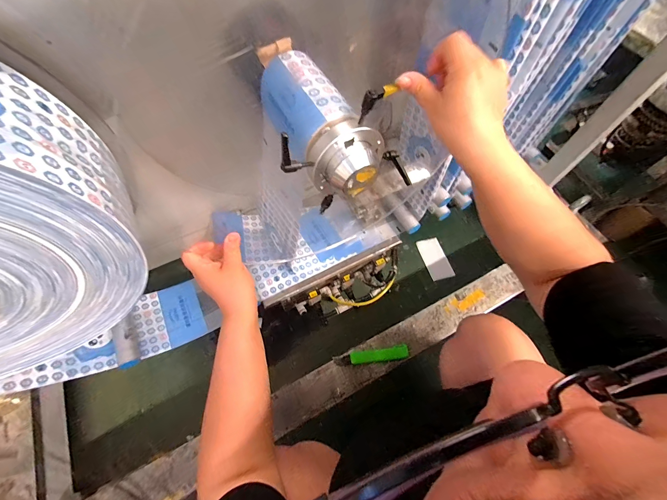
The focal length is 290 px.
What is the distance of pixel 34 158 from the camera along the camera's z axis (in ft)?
0.849

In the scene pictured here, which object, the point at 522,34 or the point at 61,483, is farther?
the point at 61,483

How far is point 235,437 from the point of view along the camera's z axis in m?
0.343

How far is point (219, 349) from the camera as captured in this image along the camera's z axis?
0.383 meters

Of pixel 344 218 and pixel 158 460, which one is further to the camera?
pixel 344 218

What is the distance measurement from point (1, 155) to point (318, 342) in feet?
2.600

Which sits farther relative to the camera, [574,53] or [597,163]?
[597,163]

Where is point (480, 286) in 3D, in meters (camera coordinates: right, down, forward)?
(0.383, 0.096, 0.751)

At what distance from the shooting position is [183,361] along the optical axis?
34.86 inches

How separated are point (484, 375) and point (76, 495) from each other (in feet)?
2.597

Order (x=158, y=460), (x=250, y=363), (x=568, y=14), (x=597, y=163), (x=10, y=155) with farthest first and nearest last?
(x=597, y=163) > (x=158, y=460) > (x=568, y=14) > (x=250, y=363) > (x=10, y=155)

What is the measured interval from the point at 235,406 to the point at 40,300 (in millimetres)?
285

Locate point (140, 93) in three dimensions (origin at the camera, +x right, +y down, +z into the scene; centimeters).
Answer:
(-28.2, -22.8, 41.9)

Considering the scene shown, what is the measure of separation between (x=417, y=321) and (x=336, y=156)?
0.497 metres

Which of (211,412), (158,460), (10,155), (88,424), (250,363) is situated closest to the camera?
(10,155)

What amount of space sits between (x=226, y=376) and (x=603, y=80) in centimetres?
218.7

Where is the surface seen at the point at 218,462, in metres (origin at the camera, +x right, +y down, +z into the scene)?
(-0.129, 0.239, 0.323)

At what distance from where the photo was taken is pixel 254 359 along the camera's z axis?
0.400 metres

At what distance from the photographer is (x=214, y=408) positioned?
35.6cm

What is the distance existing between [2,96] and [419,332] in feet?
2.452

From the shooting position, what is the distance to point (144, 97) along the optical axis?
0.423 metres

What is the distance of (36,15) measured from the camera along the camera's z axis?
34.2 cm

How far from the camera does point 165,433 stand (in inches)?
30.57
